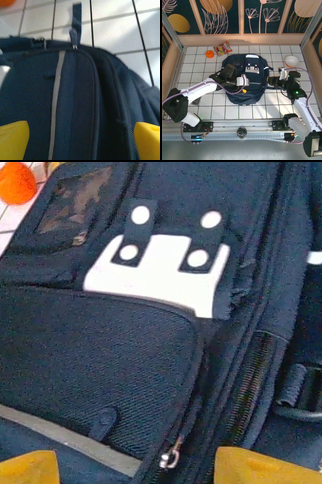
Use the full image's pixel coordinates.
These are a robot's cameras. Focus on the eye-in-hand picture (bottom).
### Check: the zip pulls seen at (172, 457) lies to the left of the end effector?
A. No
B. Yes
A. No

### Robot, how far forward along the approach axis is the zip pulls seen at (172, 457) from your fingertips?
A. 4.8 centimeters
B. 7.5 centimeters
B. 7.5 centimeters

